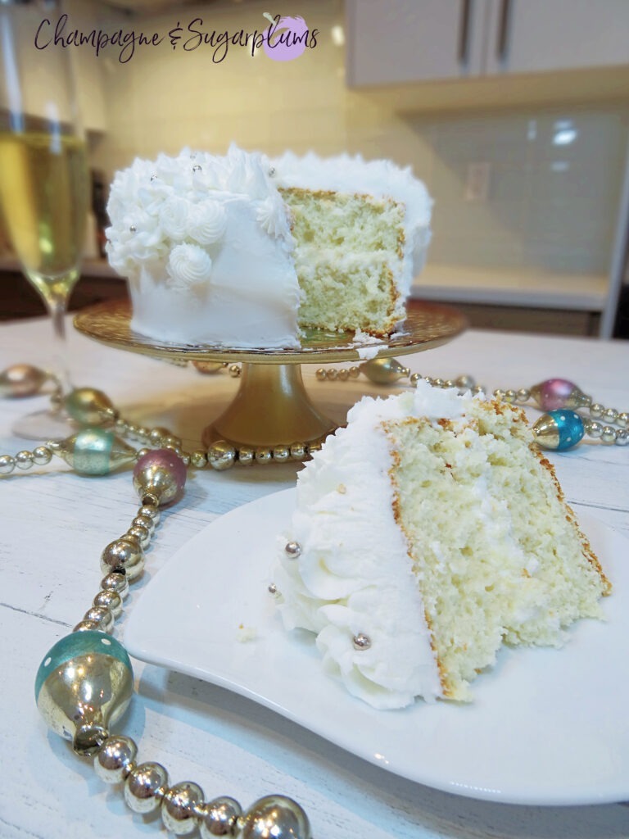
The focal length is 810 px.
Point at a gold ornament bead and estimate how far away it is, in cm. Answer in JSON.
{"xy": [182, 808], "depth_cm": 24.0}
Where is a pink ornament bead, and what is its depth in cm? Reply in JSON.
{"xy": [160, 476], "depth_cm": 40.6}
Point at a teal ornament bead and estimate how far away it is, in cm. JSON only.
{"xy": [83, 688], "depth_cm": 26.4}
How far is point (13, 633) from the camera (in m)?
0.313
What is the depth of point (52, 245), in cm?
54.5
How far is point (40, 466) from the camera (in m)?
0.469
